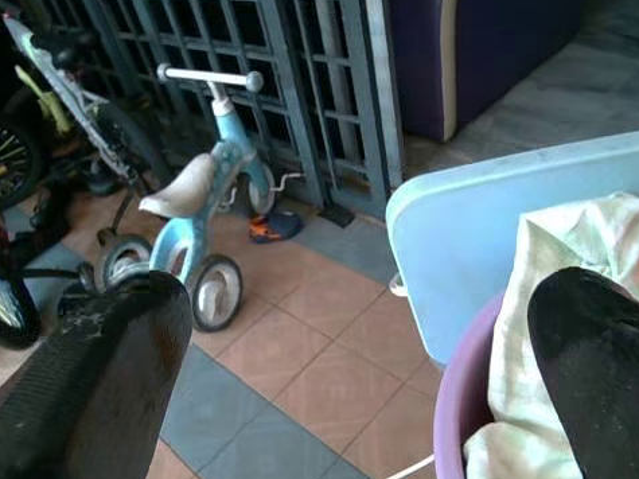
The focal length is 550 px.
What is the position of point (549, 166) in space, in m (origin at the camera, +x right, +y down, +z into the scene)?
(0.168, -0.054, 0.402)

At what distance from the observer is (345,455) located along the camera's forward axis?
3.119ft

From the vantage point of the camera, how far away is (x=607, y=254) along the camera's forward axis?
354 millimetres

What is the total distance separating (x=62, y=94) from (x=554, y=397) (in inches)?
69.86

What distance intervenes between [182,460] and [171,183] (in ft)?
1.997

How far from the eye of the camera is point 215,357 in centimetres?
116.9

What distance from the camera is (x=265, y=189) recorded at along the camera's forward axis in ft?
4.710

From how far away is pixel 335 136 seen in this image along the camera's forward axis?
138.5 centimetres

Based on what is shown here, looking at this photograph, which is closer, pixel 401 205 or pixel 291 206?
pixel 401 205

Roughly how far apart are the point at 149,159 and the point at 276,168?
32.9 centimetres

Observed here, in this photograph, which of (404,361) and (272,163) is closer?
(404,361)

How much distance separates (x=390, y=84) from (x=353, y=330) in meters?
0.579

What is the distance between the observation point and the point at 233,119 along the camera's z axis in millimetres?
1329

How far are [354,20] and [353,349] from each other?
2.171 feet

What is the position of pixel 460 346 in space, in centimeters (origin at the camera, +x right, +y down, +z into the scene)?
(9.2, 7.0, 35.4)

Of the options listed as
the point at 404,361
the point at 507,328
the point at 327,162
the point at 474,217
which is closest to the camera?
the point at 507,328

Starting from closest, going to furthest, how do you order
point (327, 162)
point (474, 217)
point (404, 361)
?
point (474, 217), point (404, 361), point (327, 162)

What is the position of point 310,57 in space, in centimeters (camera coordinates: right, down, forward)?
(-2.1, -40.3, 123.7)

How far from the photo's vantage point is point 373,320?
45.22 inches

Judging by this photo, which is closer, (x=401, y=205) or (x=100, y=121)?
(x=401, y=205)

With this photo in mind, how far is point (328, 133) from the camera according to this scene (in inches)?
53.37

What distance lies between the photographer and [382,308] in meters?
1.165

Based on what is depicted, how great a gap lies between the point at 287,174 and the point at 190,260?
392 mm
